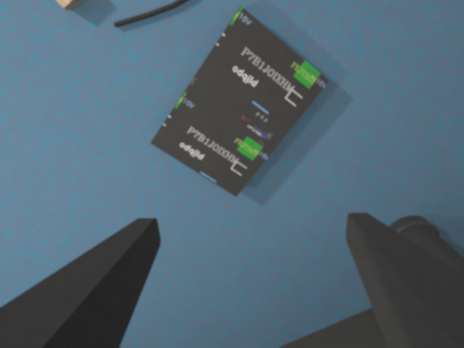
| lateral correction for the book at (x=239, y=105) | Left |
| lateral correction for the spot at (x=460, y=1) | Right |
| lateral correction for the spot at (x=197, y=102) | Left |
